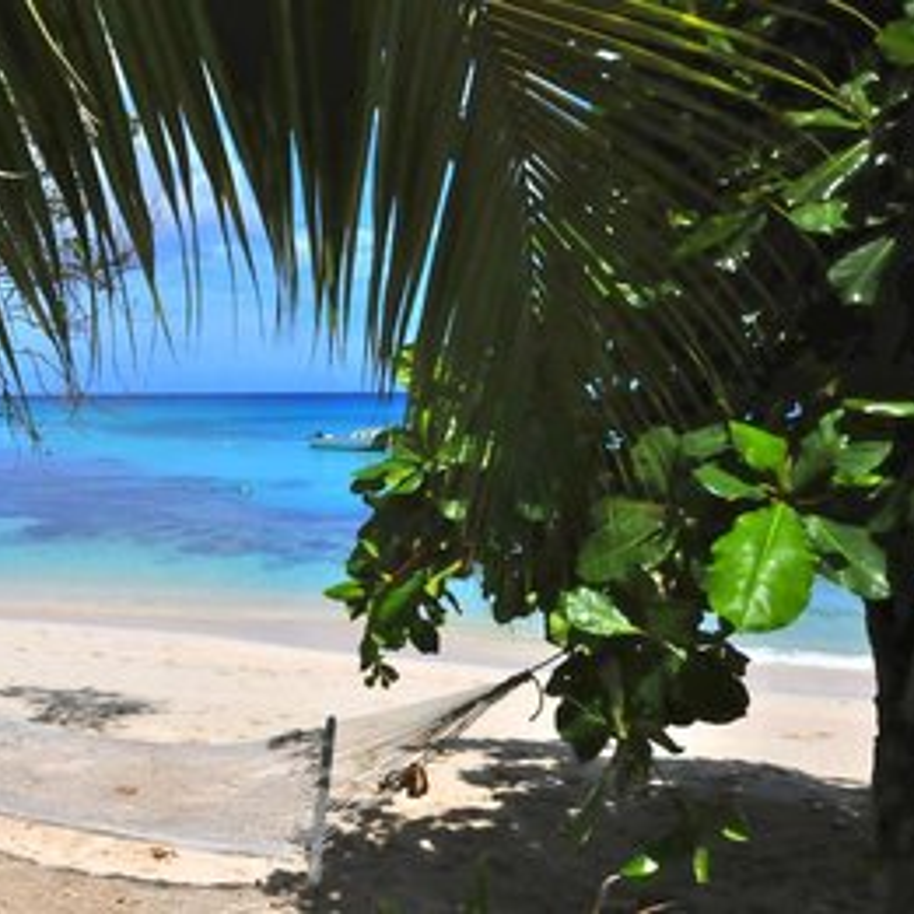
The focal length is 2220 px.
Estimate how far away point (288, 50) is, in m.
2.672
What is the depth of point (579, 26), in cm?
265.7
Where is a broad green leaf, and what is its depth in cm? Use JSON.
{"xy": [761, 569], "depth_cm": 328.3}
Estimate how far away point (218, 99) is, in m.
2.708
